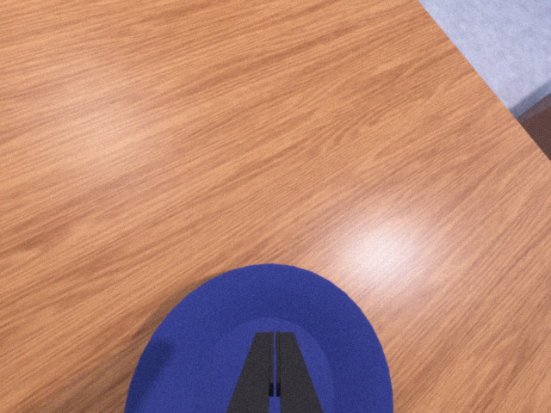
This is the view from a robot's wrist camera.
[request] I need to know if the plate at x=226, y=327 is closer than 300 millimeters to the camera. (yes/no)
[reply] yes
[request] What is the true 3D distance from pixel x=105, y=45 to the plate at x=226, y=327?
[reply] 253 millimeters
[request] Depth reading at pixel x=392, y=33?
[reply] 330 millimeters
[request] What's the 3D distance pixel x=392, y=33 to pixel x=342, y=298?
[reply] 307 millimeters
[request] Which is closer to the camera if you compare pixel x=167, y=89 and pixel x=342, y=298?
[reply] pixel x=342, y=298
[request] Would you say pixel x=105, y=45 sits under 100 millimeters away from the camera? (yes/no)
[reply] no
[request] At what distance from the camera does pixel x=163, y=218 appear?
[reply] 214 millimeters
